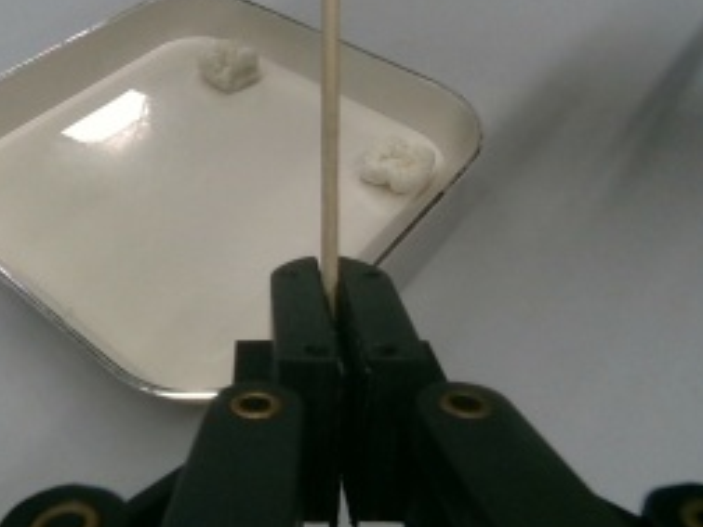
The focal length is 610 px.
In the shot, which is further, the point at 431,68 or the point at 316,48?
the point at 431,68

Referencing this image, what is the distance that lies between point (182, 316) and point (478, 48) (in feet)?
0.60

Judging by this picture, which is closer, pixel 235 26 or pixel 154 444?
pixel 154 444

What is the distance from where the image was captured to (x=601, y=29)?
0.29 metres

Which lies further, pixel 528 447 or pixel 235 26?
pixel 235 26

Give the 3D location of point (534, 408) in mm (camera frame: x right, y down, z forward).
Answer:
(47, 38, 166)

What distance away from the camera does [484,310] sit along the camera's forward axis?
7.25 inches

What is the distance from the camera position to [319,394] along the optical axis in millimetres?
77

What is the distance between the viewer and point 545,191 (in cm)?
22.1

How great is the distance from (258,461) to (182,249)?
13.2 cm

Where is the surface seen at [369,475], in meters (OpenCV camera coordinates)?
(0.002, 0.026, 0.075)

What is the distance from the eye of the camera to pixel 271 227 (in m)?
0.19

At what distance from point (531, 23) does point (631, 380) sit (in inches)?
7.26

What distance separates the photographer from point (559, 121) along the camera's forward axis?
24.7 cm

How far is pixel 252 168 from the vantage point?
0.21 metres

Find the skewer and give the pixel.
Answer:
(327, 107)

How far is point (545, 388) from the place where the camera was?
170 mm

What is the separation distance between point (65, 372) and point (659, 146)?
222 millimetres
